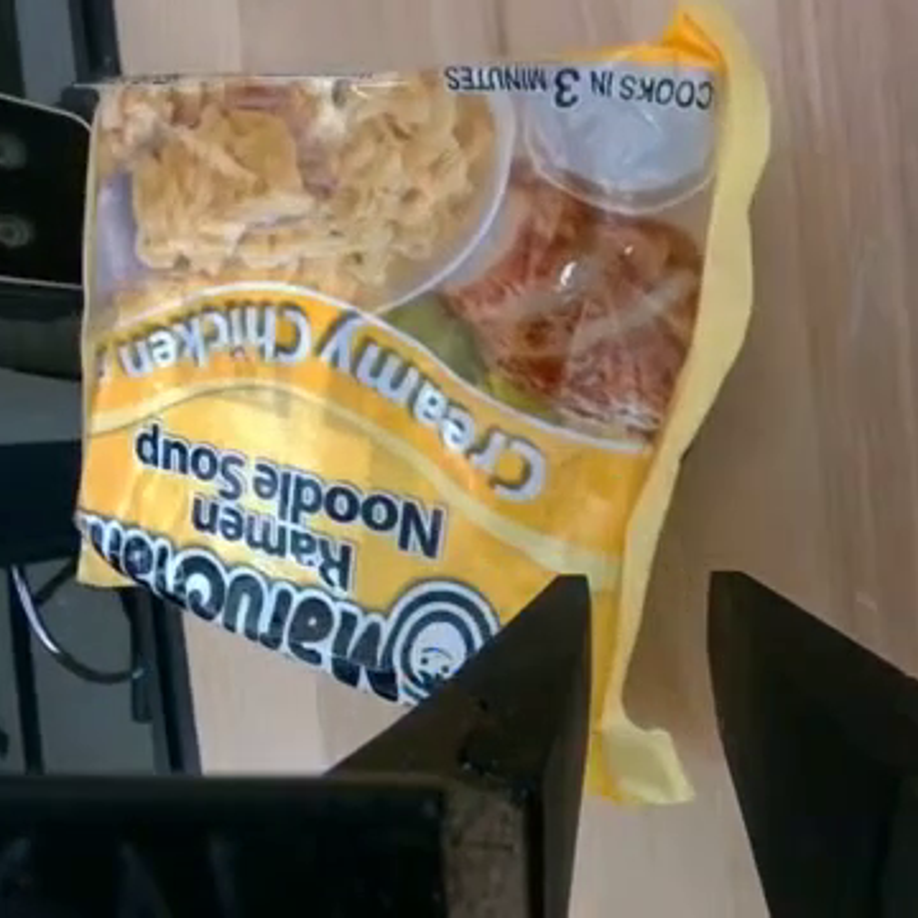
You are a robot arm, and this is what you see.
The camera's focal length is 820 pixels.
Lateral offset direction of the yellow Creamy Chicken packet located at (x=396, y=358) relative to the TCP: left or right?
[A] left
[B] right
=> [A]
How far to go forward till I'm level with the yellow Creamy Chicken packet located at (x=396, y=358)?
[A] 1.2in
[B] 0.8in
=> [A]
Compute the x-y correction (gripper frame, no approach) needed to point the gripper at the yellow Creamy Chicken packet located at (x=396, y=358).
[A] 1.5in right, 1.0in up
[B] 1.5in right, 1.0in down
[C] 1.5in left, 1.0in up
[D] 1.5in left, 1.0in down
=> [C]
